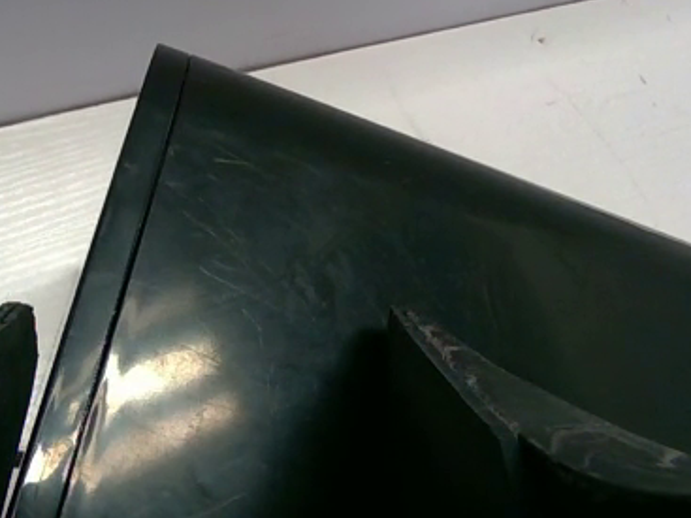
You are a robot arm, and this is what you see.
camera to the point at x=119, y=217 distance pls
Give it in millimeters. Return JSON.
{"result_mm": 131}

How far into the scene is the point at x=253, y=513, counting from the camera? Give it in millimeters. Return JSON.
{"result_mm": 123}

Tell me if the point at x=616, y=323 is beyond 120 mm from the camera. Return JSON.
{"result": true}

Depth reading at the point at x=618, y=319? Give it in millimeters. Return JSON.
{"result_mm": 175}

